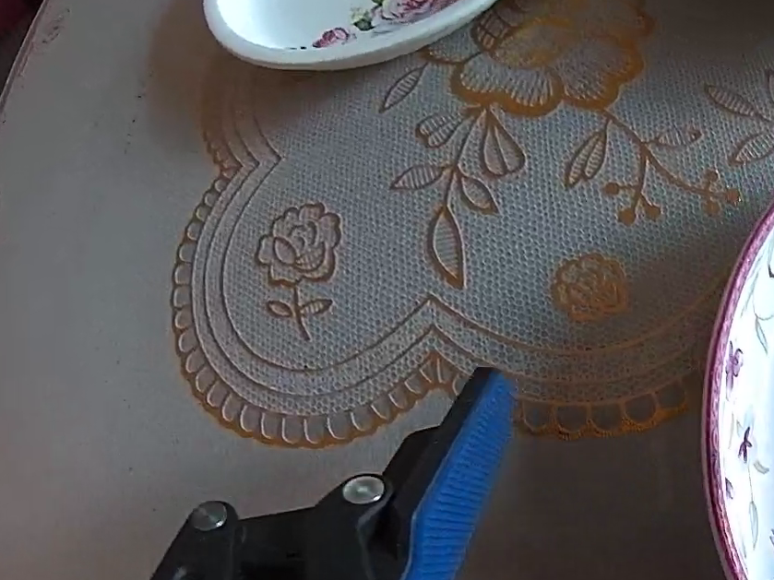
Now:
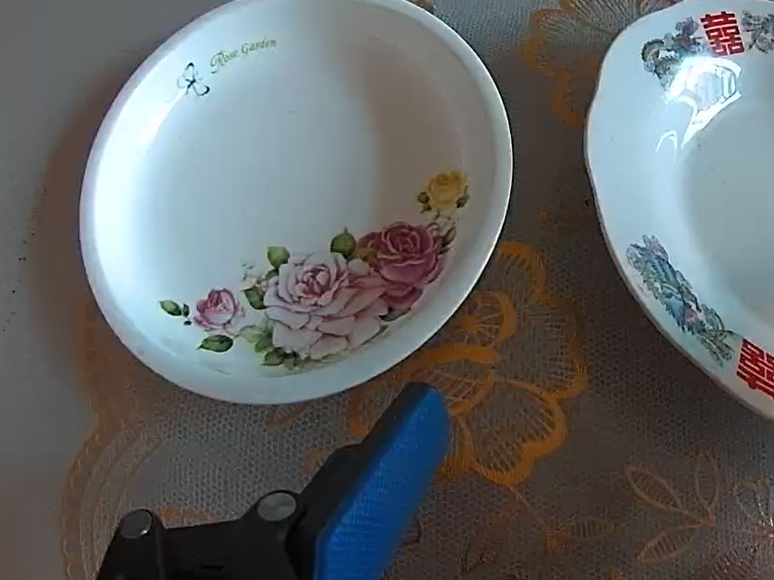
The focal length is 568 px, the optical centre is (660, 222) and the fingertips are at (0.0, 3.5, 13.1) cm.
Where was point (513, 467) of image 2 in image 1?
[602, 93]
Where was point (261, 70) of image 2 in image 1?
out of view
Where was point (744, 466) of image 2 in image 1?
out of view
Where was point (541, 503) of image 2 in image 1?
[632, 119]
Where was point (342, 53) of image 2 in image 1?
out of view
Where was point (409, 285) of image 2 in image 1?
out of view
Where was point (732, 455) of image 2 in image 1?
out of view
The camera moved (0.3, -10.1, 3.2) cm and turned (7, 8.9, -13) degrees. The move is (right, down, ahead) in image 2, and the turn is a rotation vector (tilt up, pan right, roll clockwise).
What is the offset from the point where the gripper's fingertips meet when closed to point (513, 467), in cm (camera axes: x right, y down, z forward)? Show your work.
Match in image 1: (602, 93)
Lens distortion: too large to triangulate
Depth ≈ 15.5 cm
Right of the camera ≈ -4.4 cm
Down from the camera ≈ 7.3 cm
From the fingertips = (right, down, depth) − fingertips = (-4.4, 7.3, 15.5) − (0.0, 3.5, 13.1) = (-4.4, 3.8, 2.4) cm
Would the fingertips close on that exact spot? no
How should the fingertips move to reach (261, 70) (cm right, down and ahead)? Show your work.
Match in image 1: out of view, so can't triangulate
Depth ≈ 16.3 cm
Right of the camera ≈ -14.5 cm
Down from the camera ≈ -5.5 cm
From the fingertips = (right, down, depth) − fingertips = (-14.5, -5.5, 16.3) − (0.0, 3.5, 13.1) = (-14.5, -9.0, 3.2) cm
Would the fingertips close on that exact spot? no
